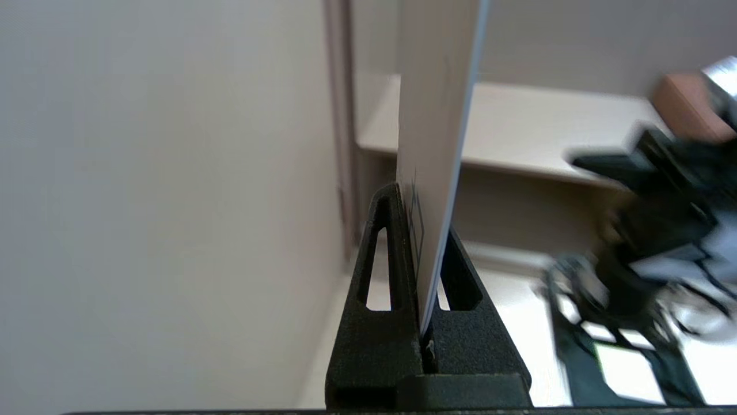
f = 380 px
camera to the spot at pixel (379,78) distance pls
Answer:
It's roughly 108.3 centimeters from the lens.
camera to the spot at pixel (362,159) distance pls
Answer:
It's roughly 106.4 centimeters from the lens.
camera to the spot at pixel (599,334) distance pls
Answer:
It's roughly 45.4 centimeters from the lens.
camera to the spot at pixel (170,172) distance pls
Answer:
It's roughly 38.3 centimeters from the lens.
